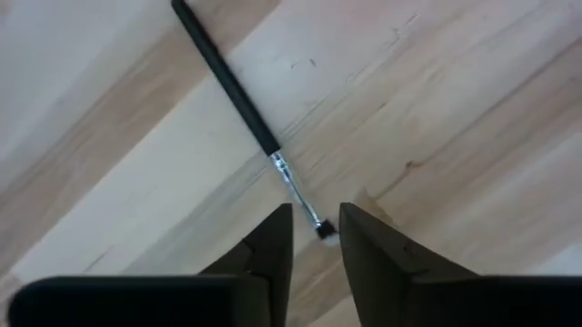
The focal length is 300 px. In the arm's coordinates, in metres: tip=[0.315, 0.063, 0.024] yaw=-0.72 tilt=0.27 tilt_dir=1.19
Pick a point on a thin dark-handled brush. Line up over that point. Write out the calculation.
Thin dark-handled brush: pixel (238, 98)
Spot straight below the gripper: (320, 197)
Offset right in the picture ≈ -0.039 m
Offset up in the picture ≈ 0.047 m
Picture right, in the arm's axes = (cos(yaw), sin(yaw)) = (cos(-0.72), sin(-0.72)) = (0.752, -0.659)
Picture up, in the arm's axes = (-sin(yaw), cos(yaw)) = (0.659, 0.752)
Move = offset right * picture right + offset up * picture up = -0.039 * (0.752, -0.659) + 0.047 * (0.659, 0.752) = (0.002, 0.061) m
Target = tip + move = (0.315, 0.063) + (0.002, 0.061) = (0.317, 0.124) m
Distance to move = sqrt(0.002^2 + 0.061^2) = 0.061 m
Lined up before the move (within 0.02 m)? 0.061 >= 0.02, so no
